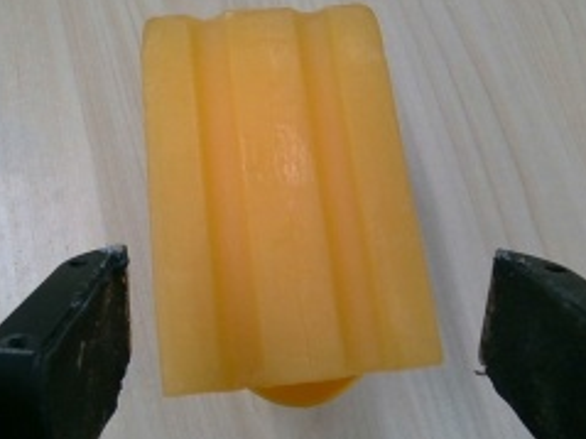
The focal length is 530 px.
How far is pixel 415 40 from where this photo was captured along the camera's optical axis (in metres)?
0.266

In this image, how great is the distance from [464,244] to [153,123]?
0.492 feet

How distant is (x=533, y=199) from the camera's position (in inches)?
9.69

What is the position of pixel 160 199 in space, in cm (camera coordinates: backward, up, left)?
(-13.7, 0.5, 3.5)

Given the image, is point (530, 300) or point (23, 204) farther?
point (23, 204)

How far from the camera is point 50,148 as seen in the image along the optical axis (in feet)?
0.763

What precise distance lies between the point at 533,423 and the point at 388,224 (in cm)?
6.6

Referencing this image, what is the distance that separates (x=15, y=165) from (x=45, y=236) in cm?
3.7

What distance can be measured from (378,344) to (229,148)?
0.211 ft

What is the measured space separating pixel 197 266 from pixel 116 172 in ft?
0.387

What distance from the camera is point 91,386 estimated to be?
7.6 cm

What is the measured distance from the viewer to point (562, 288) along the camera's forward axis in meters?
0.083

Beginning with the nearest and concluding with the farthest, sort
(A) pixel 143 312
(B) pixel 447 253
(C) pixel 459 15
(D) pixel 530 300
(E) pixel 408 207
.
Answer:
(D) pixel 530 300
(E) pixel 408 207
(A) pixel 143 312
(B) pixel 447 253
(C) pixel 459 15

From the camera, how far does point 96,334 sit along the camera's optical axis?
78 millimetres

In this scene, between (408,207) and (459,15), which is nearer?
(408,207)

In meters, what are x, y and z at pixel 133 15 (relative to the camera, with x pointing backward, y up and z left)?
(-0.257, 0.099, 0.078)

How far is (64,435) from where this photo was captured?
2.68 inches

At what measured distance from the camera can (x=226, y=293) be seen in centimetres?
13.3

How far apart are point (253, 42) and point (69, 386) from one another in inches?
4.53

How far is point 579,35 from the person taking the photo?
0.905 feet

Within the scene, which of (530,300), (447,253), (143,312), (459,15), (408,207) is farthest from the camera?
(459,15)

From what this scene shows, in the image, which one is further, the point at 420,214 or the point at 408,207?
the point at 420,214

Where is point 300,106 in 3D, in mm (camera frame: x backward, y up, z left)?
(-151, 31, -2)
